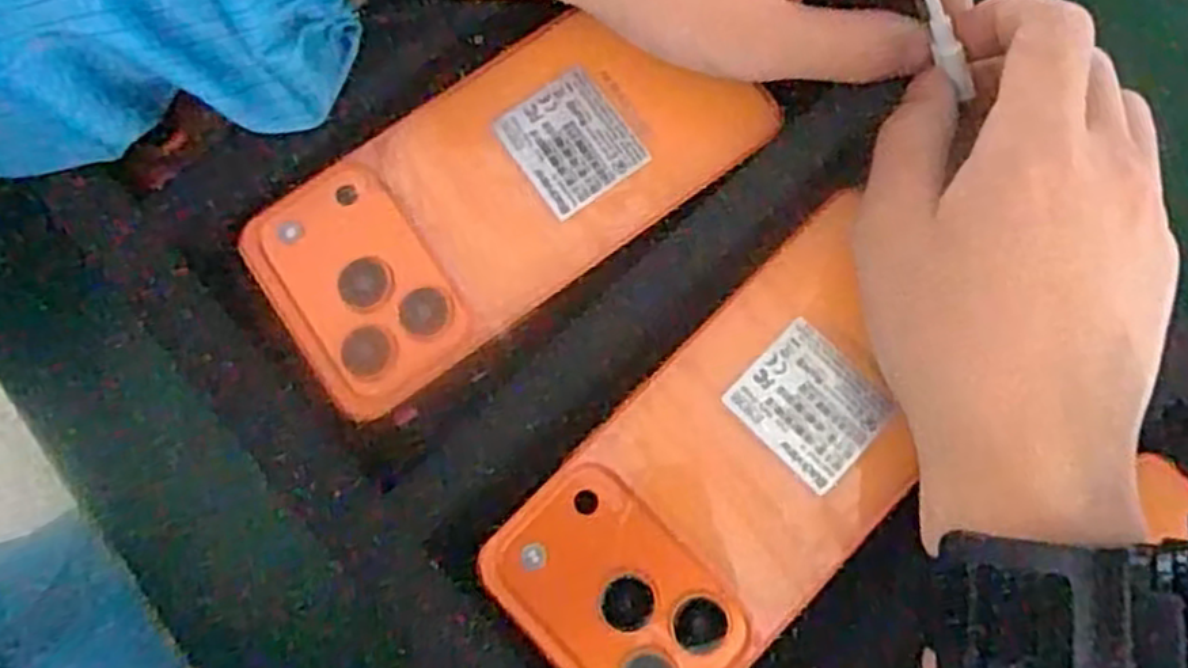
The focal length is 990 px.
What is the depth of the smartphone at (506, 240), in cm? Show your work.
Opposite edges: (326, 396), (757, 85)
Actual size parallel to the image plane ~ 16.6 cm
Apparent size = sqrt((757 - 326)**2 + (396 - 85)**2) = 531 px
Distance = focal length * actual size / apparent size = 990 * 16.6 / 531 = 30.9 cm
